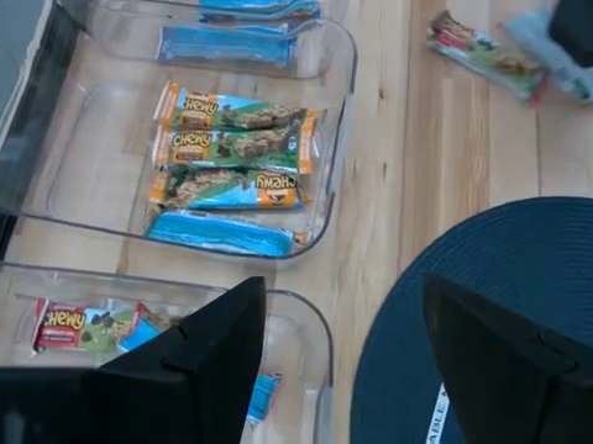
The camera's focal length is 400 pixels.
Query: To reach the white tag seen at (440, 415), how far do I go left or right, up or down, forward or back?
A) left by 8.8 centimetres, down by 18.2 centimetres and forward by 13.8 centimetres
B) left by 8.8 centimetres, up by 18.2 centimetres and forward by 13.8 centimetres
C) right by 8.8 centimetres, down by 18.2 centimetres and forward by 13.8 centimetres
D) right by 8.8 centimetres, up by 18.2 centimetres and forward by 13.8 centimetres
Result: C)
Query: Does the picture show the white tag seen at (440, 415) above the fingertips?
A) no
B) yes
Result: A)
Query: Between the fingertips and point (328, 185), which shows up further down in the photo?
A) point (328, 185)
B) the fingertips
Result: B)
